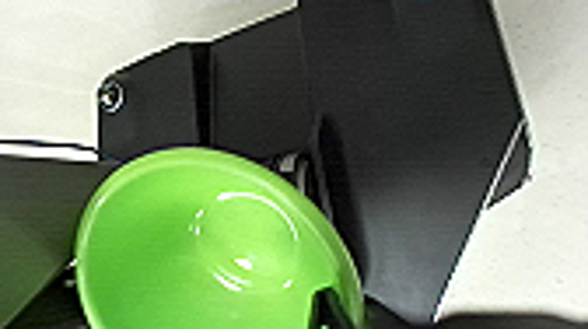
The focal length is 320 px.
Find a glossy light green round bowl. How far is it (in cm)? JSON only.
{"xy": [211, 250], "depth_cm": 17.9}
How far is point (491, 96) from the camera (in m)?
0.35
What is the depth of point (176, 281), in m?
0.17
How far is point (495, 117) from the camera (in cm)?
34.6
